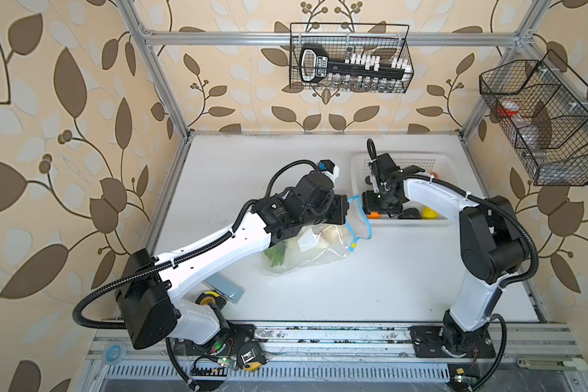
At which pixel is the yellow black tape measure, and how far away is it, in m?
(208, 297), 0.797 m
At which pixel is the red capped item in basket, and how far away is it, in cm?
(510, 108), 82.0 cm
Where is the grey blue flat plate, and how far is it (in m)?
(228, 289), 0.797 m
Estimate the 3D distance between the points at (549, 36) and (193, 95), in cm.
118.5
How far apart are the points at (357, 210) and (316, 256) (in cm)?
19.1
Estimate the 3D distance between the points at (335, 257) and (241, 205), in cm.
35.5
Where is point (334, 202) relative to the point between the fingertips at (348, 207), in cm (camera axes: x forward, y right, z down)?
-9.2, -4.4, -2.4
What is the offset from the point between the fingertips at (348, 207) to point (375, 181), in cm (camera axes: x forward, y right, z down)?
4.9, 8.2, -6.4
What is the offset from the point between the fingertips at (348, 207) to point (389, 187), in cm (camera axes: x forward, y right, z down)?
-4.8, 9.1, -5.3
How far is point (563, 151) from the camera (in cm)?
75.4
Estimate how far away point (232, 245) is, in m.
0.48
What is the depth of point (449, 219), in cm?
57.5
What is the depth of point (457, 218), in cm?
52.1
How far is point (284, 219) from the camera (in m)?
0.53
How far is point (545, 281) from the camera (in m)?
0.85
